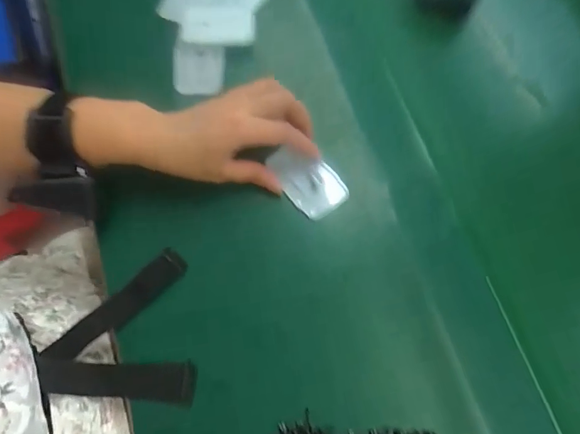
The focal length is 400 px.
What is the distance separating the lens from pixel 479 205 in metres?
0.691

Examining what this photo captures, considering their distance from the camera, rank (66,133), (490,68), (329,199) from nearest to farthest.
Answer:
(66,133), (329,199), (490,68)

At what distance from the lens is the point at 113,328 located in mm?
314

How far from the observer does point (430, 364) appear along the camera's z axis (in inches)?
21.38

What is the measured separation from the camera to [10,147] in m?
0.309

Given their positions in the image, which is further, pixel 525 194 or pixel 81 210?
pixel 525 194

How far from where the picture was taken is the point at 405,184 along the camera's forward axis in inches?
21.55

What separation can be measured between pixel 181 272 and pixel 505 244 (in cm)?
59.7

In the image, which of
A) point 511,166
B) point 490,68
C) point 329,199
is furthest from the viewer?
point 511,166

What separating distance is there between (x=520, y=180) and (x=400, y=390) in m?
0.389

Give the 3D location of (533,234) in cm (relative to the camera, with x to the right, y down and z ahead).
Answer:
(41.4, 3.0, 68.5)

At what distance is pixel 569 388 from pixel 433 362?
296 mm

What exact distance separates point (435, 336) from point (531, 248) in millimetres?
279

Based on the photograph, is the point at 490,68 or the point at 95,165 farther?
the point at 490,68

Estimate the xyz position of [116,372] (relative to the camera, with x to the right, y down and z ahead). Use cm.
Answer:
(-13.0, 11.7, 30.2)

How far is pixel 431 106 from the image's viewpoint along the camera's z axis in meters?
0.589

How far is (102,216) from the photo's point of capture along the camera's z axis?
334 mm

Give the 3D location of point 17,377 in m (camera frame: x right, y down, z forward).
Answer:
(-0.146, 0.086, 0.216)

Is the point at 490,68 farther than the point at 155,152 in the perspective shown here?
Yes

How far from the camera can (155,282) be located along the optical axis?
0.318 m

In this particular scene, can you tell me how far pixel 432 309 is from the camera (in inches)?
21.81

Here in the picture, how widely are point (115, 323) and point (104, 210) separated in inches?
3.60

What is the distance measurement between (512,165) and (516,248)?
0.490 ft
